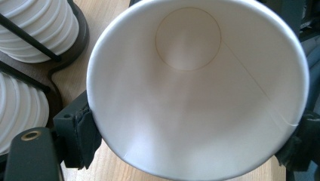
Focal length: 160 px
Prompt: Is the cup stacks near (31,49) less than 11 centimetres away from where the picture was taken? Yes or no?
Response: No.

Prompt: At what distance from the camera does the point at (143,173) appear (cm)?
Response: 18

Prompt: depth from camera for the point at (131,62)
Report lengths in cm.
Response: 9

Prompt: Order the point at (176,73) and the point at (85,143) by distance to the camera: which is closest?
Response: point at (85,143)

